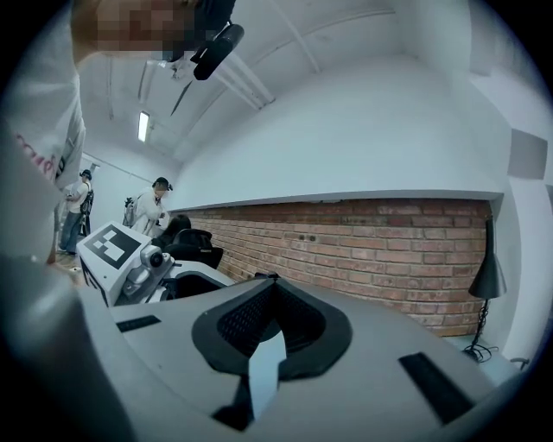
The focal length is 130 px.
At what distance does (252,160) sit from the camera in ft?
3.740

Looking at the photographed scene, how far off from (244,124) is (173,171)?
317.4 centimetres

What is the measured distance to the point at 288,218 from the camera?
0.916m

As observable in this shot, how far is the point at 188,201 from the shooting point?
193.3 centimetres

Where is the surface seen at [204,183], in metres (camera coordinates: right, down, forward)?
(-1.050, -0.505, 1.711)

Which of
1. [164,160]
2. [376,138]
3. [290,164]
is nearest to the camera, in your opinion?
[376,138]

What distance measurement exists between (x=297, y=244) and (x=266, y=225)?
311 mm

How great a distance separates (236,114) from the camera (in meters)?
1.961

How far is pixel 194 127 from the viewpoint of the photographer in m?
2.340

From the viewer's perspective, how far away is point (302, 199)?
0.811m

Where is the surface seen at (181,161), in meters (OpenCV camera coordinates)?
(-3.025, -1.825, 3.416)

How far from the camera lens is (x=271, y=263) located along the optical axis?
0.891 m

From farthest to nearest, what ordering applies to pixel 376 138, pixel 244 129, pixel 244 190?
pixel 244 129, pixel 244 190, pixel 376 138

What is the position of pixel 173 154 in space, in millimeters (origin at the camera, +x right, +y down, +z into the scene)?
(-3239, -1980, 3202)

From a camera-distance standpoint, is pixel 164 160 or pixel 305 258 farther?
pixel 164 160

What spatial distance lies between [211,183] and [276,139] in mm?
1017

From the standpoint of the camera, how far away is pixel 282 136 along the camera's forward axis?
100.5cm

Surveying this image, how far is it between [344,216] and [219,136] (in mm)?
2478

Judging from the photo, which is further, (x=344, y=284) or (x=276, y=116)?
(x=276, y=116)

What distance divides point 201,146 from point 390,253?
377.3 centimetres

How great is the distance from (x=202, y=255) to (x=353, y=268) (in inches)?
36.24

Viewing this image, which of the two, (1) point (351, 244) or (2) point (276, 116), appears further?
(2) point (276, 116)

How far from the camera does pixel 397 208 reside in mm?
531
